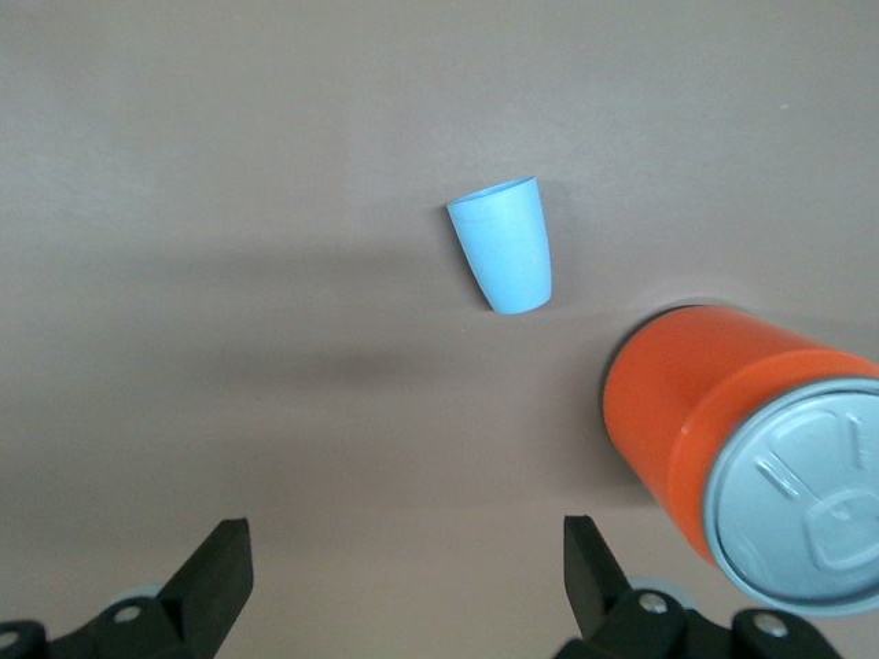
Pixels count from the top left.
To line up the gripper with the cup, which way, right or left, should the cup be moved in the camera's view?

Left

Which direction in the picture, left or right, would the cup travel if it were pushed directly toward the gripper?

Left

